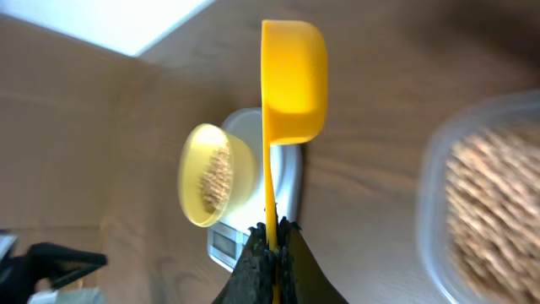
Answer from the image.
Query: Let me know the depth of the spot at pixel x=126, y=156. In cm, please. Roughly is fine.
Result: 85 centimetres or so.
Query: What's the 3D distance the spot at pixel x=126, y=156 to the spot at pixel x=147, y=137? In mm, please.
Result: Around 177 millimetres.
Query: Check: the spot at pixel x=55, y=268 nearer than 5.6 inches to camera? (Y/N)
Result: N
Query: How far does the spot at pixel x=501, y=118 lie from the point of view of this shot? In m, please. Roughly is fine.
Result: That's 0.14 metres.
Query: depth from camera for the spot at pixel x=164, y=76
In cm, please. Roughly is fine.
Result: Estimated at 70 centimetres.
